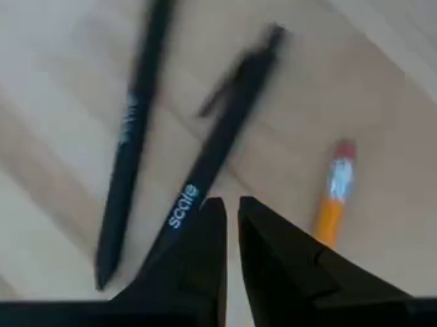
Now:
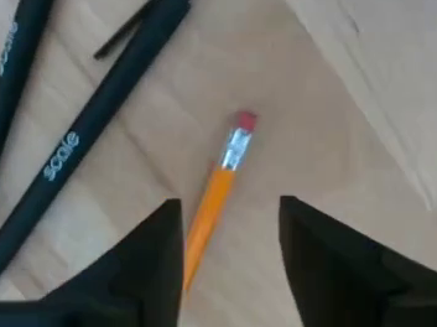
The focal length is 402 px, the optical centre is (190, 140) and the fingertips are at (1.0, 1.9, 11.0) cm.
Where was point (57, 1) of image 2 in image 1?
[159, 74]
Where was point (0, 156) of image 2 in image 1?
[129, 214]
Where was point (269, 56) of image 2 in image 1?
[360, 88]
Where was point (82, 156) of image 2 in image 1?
[200, 205]
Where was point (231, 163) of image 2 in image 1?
[338, 191]
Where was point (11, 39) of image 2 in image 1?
[128, 111]
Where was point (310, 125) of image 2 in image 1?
[411, 145]
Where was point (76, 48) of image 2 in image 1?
[181, 111]
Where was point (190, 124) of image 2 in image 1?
[294, 163]
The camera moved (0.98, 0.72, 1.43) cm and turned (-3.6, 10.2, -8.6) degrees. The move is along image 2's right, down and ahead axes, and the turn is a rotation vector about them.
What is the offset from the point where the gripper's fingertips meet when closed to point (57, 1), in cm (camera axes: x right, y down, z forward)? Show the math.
Match in image 1: (159, 74)
Lens distortion: small
Without the rotation = (159, 74) rotated by (3.6, -10.2, 8.6) degrees = (97, 36)
Disparity in x = 97 - 57 = 40 px
Pixels from centre = 97 - 190 = -93 px
Depth = (focal length * move right - pixels from centre * move ahead) / disparity = (402 * 0.98 - (-93) * 1.43) / 40 = (393.96 - (-132.99)) / 40 = 526.95 / 40 = 13.2 cm
Right of the camera = (x - centre x) * depth / focal length = (57 - 190) * 13.2 / 402 = -4.4 cm
Down from the camera = (y - centre y) * depth / focal length = (1 - 140) * 13.2 / 402 = -4.6 cm
Offset = (right, down, depth) - fingertips = (-4.4, -4.6, 13.2) - (1.0, 1.9, 11.0) = (-5.4, -6.5, 2.2) cm
Between the fingers? no
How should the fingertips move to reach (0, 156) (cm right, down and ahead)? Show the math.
Match in image 1: (129, 214)
Lens distortion: small
Without the rotation = (129, 214) rotated by (3.6, -10.2, 8.6) degrees = (45, 175)
Disparity in x = 45 - 0 = 45 px
Pixels from centre = 45 - 190 = -145 px
Depth = (focal length * move right - pixels from centre * move ahead) / disparity = (402 * 0.98 - (-145) * 1.43) / 45 = (393.96 - (-207.35)) / 45 = 601.31 / 45 = 13.4 cm
Right of the camera = (x - centre x) * depth / focal length = (0 - 190) * 13.4 / 402 = -6.3 cm
Down from the camera = (y - centre y) * depth / focal length = (156 - 140) * 13.4 / 402 = 0.5 cm
Offset = (right, down, depth) - fingertips = (-6.3, 0.5, 13.4) - (1.0, 1.9, 11.0) = (-7.3, -1.4, 2.4) cm
Between the fingers? no
